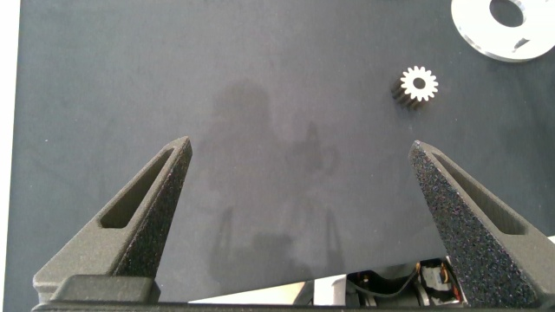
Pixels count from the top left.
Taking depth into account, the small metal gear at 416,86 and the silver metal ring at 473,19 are 0.133 meters apart.
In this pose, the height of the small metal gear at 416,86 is 0.026 meters.
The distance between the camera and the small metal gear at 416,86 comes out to 0.322 meters.
